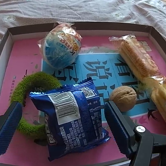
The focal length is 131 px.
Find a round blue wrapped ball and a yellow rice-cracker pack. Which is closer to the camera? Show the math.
Round blue wrapped ball: pixel (61, 48), depth: about 16.3 cm
Yellow rice-cracker pack: pixel (163, 105), depth: about 12.4 cm
Compare the depths: 12.4 < 16.3
Closer: yellow rice-cracker pack
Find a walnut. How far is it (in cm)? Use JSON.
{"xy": [123, 97], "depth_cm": 13.2}
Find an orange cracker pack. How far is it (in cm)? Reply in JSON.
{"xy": [136, 56], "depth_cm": 17.3}
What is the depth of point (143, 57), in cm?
16.9
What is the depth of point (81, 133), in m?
0.107
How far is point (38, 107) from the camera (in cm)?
11.3
